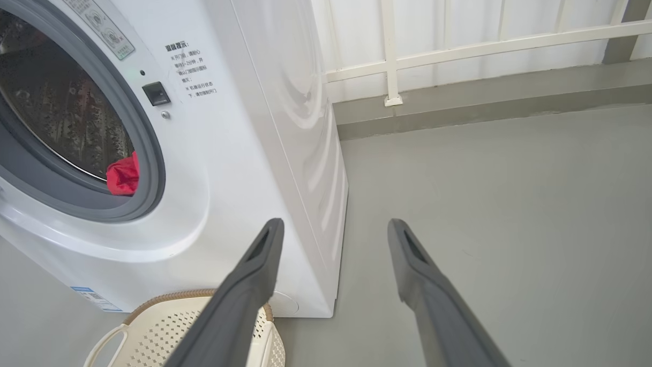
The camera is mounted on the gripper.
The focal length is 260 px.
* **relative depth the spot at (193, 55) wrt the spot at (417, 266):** 158 mm
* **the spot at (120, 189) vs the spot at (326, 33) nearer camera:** The spot at (120, 189)
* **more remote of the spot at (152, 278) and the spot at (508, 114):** The spot at (508, 114)
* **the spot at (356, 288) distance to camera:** 581 mm
